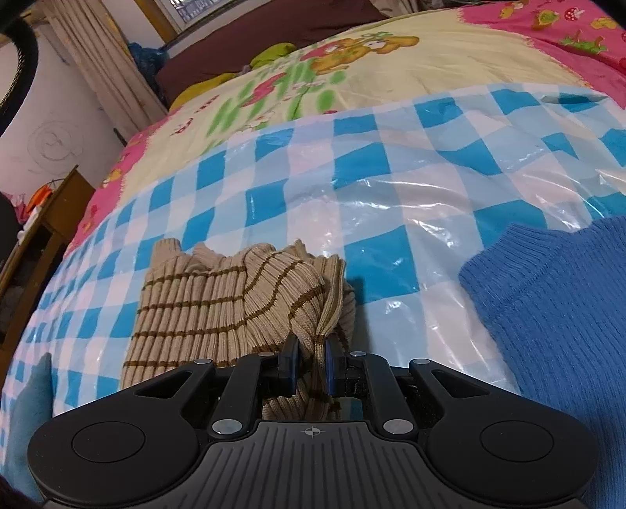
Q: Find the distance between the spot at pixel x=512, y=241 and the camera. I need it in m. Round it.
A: The camera is 0.15 metres from the spot at pixel x=512, y=241.
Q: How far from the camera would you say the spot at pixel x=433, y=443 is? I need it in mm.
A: About 49 millimetres from the camera.
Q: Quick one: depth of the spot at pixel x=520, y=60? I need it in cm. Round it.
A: I'd estimate 29 centimetres.
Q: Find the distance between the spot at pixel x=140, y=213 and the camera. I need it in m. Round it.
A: The depth is 0.44 metres.
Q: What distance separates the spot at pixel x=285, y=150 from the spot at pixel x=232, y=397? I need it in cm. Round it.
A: Roughly 32 centimetres in a straight line.
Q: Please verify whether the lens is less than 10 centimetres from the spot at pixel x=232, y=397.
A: yes
